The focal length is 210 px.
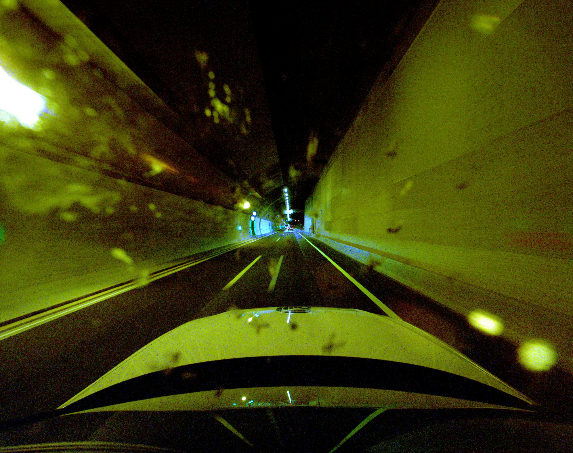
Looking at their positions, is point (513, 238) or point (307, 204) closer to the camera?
point (513, 238)

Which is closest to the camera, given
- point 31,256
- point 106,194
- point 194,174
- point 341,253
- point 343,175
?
point 31,256

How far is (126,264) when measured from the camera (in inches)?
279

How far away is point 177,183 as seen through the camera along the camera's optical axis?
994cm

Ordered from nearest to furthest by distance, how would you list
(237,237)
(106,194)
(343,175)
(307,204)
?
1. (106,194)
2. (343,175)
3. (237,237)
4. (307,204)

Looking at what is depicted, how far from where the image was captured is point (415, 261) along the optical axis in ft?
21.1

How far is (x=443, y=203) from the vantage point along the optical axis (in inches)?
207

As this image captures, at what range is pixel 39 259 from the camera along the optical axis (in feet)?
15.6

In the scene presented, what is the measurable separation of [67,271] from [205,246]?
8.26m

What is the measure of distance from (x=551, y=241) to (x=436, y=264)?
2.55m

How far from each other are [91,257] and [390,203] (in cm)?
973

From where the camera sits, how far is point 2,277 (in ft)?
13.5

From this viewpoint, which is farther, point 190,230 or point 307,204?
point 307,204

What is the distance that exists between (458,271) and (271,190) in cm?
2517

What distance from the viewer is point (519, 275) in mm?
3479

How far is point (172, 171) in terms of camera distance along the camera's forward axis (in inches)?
361

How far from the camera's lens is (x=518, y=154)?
3.51 meters

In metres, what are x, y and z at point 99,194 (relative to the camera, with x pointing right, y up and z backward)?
(-5.59, 0.88, -6.25)

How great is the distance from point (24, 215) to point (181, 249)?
20.8 ft

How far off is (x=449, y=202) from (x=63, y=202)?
941 cm

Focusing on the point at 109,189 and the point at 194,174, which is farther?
the point at 194,174

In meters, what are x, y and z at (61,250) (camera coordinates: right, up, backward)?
(-5.59, -0.60, -5.23)

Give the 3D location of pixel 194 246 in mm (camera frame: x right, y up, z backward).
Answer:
(-5445, -1192, -12215)
